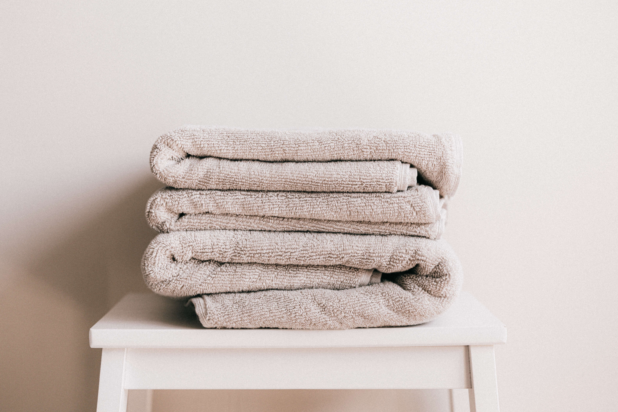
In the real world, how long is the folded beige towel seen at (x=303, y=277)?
30.7 cm
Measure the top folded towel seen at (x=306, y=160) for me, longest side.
30.3 cm
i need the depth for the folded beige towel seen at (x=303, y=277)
54.2 cm
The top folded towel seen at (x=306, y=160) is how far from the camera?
54.7 cm
